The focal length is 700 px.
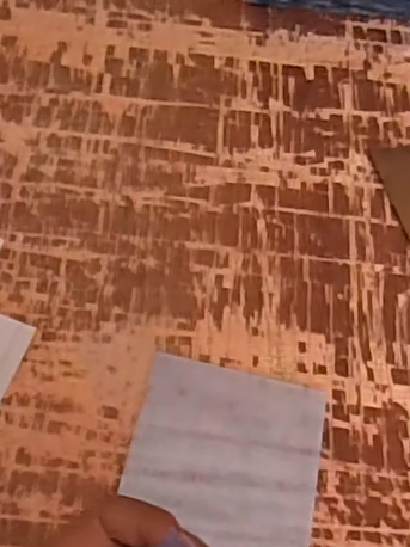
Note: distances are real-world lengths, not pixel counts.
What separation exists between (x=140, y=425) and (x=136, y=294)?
0.282 feet

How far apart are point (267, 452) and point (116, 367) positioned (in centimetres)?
10.1

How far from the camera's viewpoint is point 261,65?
1.840 feet

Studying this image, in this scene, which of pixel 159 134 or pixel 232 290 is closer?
pixel 232 290

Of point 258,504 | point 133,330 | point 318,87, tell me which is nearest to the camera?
point 258,504

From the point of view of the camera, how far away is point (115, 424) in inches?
15.64

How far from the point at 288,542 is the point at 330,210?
0.226 meters

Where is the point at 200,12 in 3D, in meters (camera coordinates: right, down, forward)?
(-0.005, -0.216, 0.584)

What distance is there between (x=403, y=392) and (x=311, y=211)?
0.453 ft

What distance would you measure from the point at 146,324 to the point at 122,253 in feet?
0.173

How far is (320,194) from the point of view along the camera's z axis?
499 millimetres

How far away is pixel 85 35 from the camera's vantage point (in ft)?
1.831

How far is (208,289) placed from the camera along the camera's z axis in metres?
0.449

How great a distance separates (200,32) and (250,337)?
0.274 metres

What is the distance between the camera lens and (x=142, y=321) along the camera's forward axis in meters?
0.432

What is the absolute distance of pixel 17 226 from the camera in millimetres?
458

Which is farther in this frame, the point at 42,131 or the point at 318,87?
the point at 318,87

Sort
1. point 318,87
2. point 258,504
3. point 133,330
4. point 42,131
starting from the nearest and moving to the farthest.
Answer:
1. point 258,504
2. point 133,330
3. point 42,131
4. point 318,87

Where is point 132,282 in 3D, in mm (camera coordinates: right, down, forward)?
(-47, 6, 444)

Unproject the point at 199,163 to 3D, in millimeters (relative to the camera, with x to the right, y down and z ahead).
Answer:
(-5, -79, 502)

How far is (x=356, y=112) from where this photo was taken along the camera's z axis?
546mm

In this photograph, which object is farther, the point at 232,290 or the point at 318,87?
the point at 318,87

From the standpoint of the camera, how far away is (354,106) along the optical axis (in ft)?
1.801
